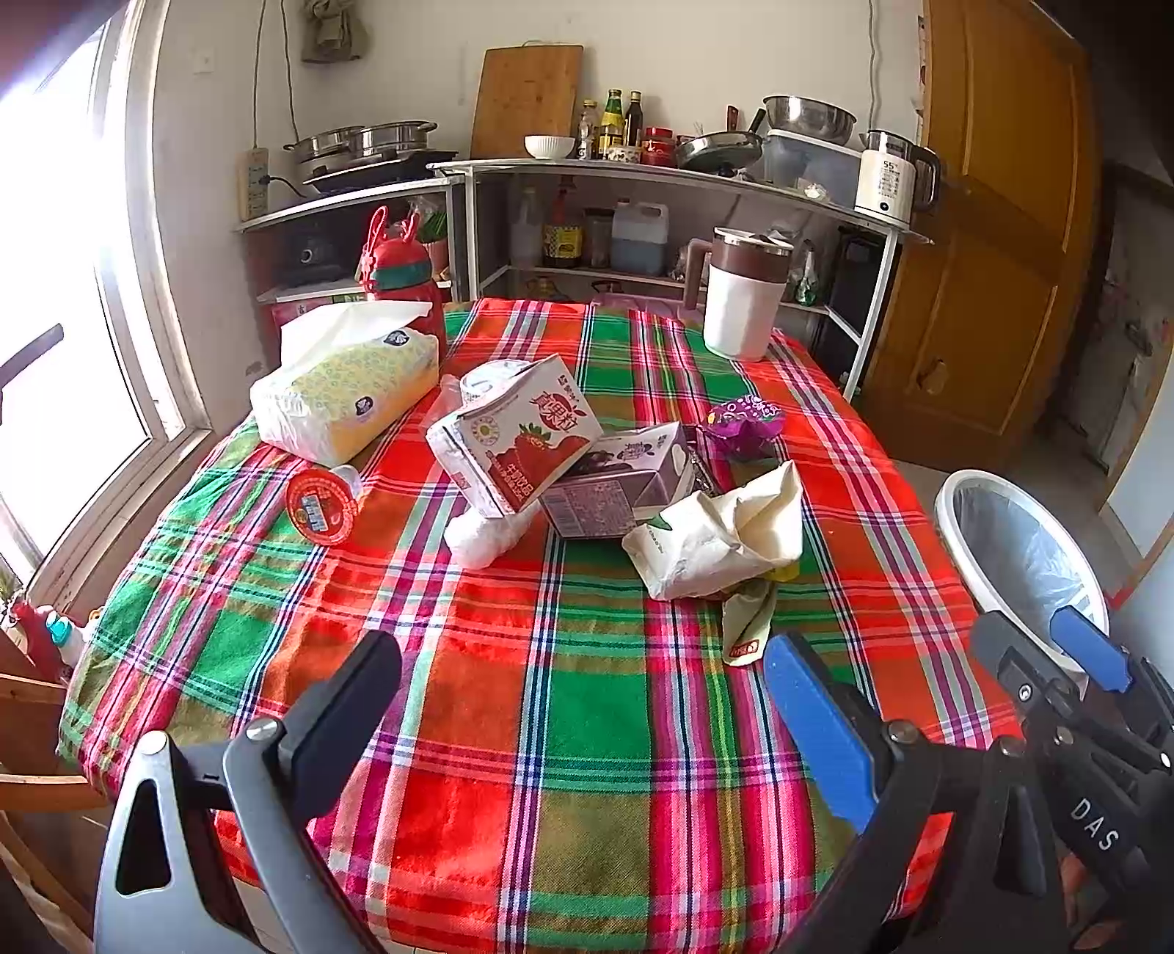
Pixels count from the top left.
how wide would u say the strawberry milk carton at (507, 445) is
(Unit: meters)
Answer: 0.050 m.
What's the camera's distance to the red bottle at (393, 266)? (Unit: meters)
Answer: 0.337 m.
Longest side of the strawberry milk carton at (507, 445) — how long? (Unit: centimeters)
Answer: 7.6 cm.
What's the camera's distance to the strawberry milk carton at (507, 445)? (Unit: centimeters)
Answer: 20.1 cm.
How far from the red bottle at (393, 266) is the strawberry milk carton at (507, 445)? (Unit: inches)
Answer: 10.4 in.
